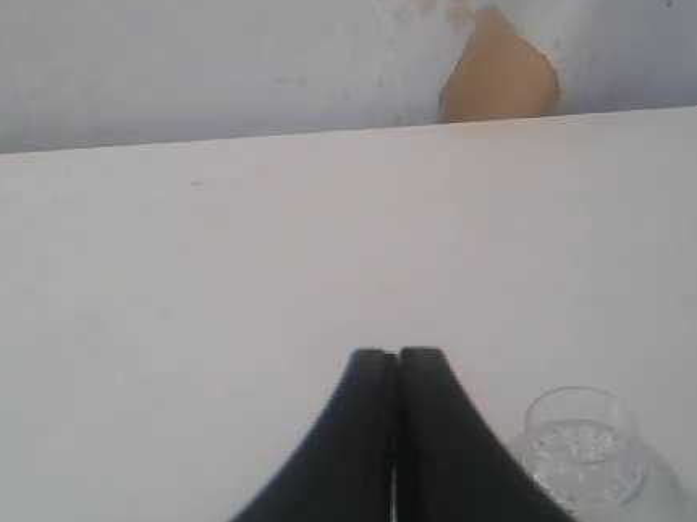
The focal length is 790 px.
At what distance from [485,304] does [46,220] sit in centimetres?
35.1

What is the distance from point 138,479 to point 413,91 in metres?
0.43

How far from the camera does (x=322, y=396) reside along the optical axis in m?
0.42

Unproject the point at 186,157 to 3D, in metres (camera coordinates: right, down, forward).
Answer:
(-0.140, -0.090, 0.692)

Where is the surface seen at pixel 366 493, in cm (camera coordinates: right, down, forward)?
(0.2, 2.3, 8.1)

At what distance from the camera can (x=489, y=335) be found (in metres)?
0.44

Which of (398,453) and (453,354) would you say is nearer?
(398,453)

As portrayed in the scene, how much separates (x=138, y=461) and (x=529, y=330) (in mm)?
212

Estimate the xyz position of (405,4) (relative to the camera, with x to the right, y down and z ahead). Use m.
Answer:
(0.047, -0.214, 0.645)

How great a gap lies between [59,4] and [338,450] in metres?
0.68

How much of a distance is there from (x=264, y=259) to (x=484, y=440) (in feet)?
1.49

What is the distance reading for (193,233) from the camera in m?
0.58

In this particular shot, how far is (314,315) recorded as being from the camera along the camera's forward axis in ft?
1.56

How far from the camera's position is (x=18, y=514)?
0.38 metres

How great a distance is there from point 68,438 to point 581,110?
1.618 feet

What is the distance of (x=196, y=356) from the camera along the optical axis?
45.8cm

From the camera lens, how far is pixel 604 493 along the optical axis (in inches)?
11.58

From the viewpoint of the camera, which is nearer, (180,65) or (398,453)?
(398,453)

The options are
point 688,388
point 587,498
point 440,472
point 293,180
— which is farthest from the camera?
point 293,180

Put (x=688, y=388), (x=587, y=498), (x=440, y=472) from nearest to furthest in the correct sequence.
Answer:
(x=440, y=472)
(x=587, y=498)
(x=688, y=388)

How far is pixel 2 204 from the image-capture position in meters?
0.66

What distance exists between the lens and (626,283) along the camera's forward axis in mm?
468

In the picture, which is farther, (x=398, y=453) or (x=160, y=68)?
(x=160, y=68)
